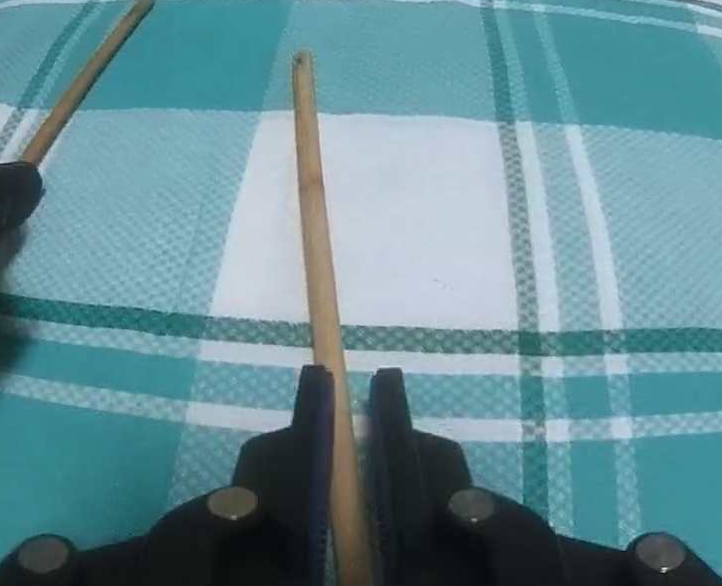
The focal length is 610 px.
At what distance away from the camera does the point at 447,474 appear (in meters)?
0.092

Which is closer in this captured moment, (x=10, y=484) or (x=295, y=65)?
(x=10, y=484)

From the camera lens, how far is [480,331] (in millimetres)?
148

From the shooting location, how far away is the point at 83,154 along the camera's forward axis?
7.01 inches

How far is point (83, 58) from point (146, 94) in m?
0.041

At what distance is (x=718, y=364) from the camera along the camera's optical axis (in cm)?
14.1

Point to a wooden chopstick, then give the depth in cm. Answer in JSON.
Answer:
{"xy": [324, 271], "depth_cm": 15.6}

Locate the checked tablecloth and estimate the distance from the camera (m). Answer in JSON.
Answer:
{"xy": [707, 231], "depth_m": 0.163}

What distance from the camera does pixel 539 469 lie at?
0.425 feet

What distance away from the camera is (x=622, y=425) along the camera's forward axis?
0.441ft

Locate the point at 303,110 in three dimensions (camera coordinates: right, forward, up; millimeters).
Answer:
(-18, 188, 58)

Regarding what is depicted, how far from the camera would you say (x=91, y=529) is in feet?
0.393

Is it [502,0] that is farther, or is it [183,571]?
[502,0]

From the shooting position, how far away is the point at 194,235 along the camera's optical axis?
6.39 inches

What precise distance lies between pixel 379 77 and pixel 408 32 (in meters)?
0.030

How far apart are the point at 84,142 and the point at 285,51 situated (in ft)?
0.257

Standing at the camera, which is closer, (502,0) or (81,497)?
(81,497)

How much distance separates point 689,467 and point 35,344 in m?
0.165

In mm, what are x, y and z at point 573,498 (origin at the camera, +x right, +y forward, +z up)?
(47, 126, -47)
